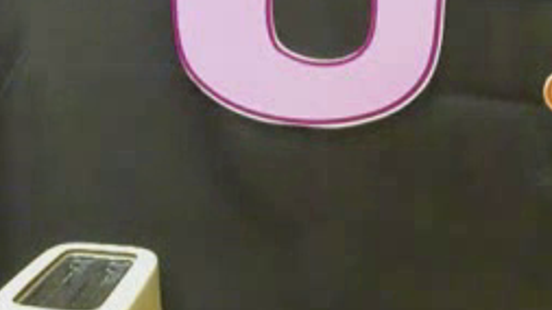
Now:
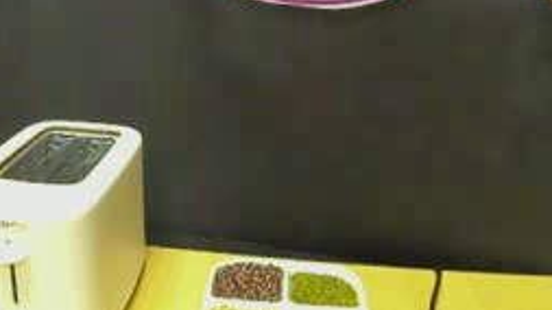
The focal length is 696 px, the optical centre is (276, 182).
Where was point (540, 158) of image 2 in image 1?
[545, 257]
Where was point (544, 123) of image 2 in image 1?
[547, 223]
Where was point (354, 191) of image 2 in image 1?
[366, 297]
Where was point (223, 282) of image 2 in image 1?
out of view
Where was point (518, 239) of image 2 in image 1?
out of view
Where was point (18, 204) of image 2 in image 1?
out of view
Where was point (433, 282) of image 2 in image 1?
out of view
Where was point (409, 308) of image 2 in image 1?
out of view
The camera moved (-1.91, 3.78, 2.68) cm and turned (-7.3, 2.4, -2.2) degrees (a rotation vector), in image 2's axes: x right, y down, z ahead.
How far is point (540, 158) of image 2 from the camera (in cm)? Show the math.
Same point in image 1: (545, 257)
Lens distortion: too large to triangulate
Depth: about 67.2 cm
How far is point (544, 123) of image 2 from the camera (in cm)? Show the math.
Same point in image 1: (547, 223)
Lens distortion: too large to triangulate
Depth: about 65.4 cm
